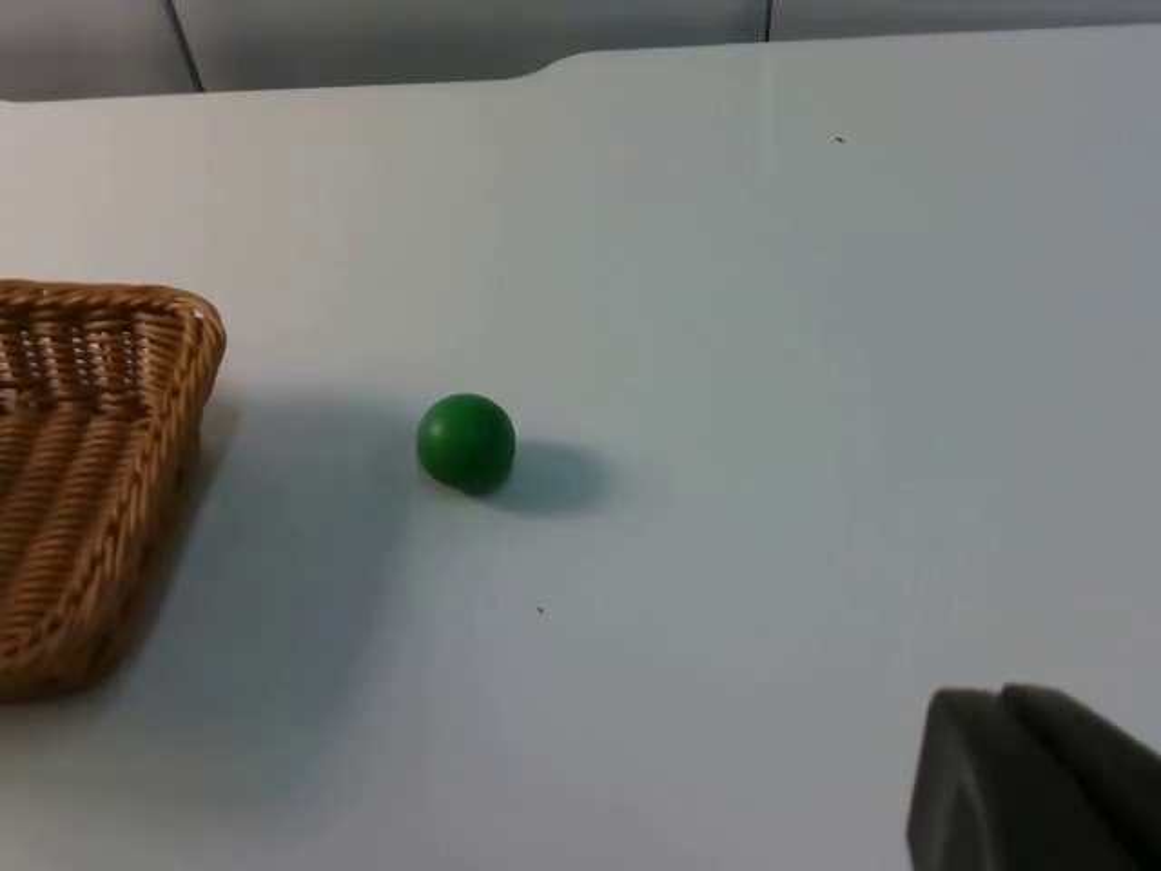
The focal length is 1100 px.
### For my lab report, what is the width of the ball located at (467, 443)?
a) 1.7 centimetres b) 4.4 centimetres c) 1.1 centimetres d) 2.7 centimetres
b

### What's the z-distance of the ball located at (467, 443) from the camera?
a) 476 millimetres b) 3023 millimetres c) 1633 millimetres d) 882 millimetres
a

